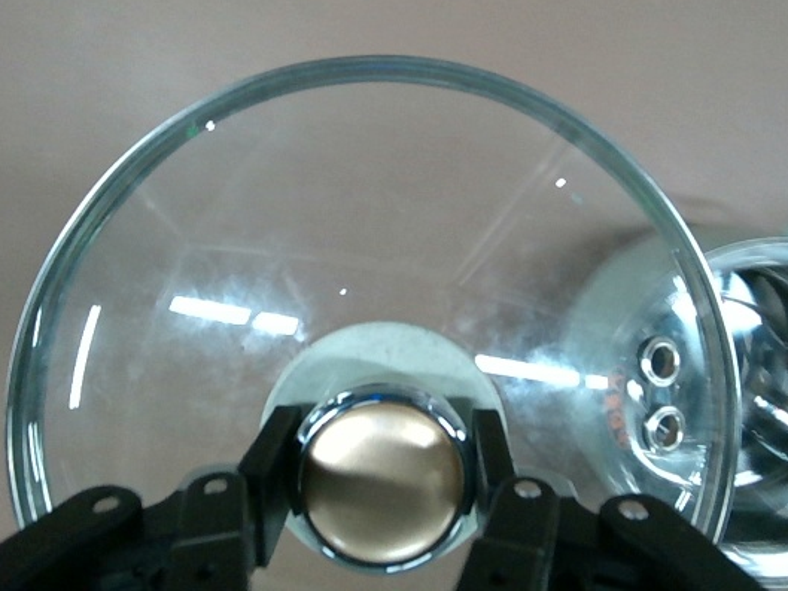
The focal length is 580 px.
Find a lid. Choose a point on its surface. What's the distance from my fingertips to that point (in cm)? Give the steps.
Where the fingertips would meet: pixel (385, 458), depth ≈ 16.4 cm
Lid: pixel (194, 271), depth ≈ 23.6 cm
Forward = object depth - fingertip depth = 23.6 - 16.4 = 7.2 cm
Right of the fingertips ≈ -8.3 cm
Down from the fingertips ≈ -4.9 cm
Straight-line distance = sqrt(forward^2 + right^2 + down^2) = sqrt(7.2^2 + (-8.3)^2 + (-4.9)^2) = 12.0 cm
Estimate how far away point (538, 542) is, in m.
0.093
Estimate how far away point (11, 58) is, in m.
0.514
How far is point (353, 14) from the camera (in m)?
0.500
